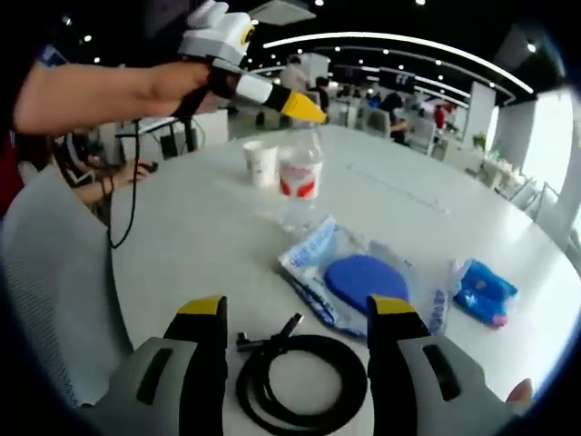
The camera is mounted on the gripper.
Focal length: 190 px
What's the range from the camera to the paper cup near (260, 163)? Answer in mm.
365

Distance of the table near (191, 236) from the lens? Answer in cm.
26.2

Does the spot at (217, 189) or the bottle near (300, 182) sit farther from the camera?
spot at (217, 189)

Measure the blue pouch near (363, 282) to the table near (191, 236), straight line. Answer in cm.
24.7

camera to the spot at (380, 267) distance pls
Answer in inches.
8.5

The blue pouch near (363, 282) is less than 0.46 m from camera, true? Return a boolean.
true

